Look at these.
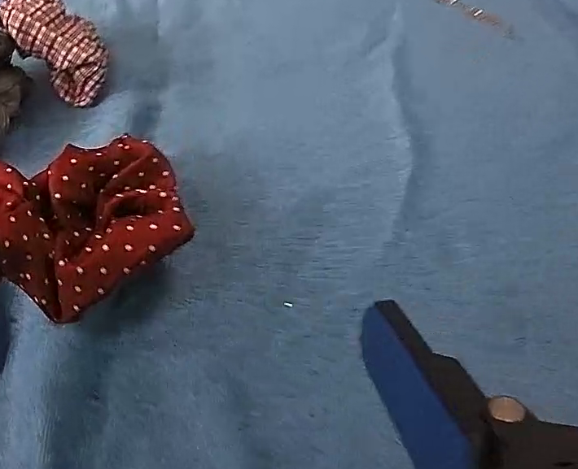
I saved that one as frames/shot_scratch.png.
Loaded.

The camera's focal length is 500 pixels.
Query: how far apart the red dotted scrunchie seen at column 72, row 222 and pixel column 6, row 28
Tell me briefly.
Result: The distance is about 142 mm.
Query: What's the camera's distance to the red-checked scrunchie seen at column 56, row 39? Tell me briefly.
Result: It's roughly 229 mm from the lens.
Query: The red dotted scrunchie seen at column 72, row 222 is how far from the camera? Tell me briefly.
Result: Close to 177 mm.
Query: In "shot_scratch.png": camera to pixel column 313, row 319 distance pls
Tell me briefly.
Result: The camera is 192 mm from pixel column 313, row 319.
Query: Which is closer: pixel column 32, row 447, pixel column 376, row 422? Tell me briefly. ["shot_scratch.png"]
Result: Pixel column 32, row 447, I think.
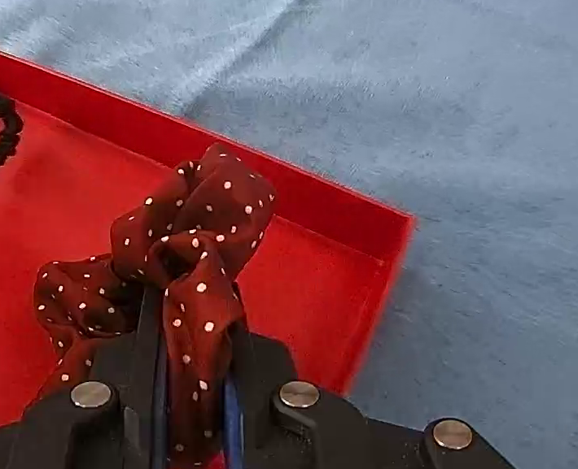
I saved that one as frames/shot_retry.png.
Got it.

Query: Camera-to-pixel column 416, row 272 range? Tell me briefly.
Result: About 192 mm from the camera.
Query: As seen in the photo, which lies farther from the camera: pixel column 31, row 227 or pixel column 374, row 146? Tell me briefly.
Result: Pixel column 374, row 146 is the farther one.
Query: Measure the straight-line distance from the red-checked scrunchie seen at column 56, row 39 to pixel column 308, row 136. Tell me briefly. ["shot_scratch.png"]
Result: Just about 145 mm.
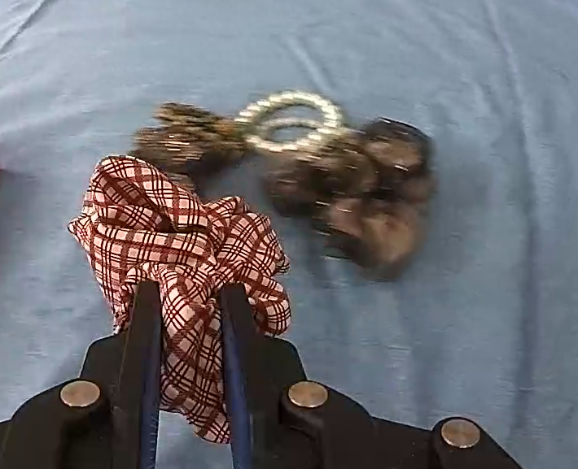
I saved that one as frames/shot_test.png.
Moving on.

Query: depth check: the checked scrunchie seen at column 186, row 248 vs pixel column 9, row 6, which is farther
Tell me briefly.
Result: It would be pixel column 9, row 6.
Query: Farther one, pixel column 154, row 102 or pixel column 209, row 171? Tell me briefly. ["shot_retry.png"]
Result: Pixel column 154, row 102, by depth.
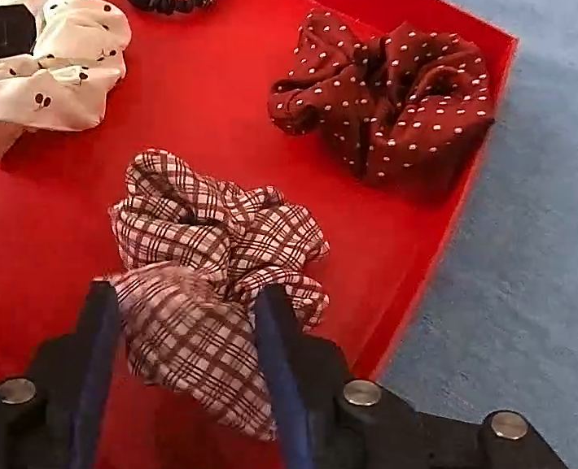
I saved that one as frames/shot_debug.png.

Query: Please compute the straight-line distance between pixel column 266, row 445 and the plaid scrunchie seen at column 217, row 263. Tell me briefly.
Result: About 64 mm, straight-line.
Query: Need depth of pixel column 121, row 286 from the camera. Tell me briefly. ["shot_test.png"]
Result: Roughly 125 mm from the viewpoint.
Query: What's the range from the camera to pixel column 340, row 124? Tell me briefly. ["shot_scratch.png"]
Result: Its depth is about 264 mm.
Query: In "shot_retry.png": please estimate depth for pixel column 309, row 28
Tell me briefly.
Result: The camera is 250 mm from pixel column 309, row 28.
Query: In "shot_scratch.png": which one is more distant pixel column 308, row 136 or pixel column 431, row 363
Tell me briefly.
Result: Pixel column 308, row 136 is further away.
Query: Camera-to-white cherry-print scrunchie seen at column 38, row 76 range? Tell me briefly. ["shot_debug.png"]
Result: Its depth is about 156 mm.
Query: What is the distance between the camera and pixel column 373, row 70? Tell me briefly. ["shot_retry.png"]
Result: Its depth is about 238 mm.
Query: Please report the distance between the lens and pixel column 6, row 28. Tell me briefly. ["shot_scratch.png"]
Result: 228 mm from the camera.
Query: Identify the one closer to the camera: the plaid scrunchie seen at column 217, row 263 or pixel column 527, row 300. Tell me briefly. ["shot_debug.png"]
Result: Should be the plaid scrunchie seen at column 217, row 263.
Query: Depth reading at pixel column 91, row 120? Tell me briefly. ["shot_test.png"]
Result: Around 354 mm.
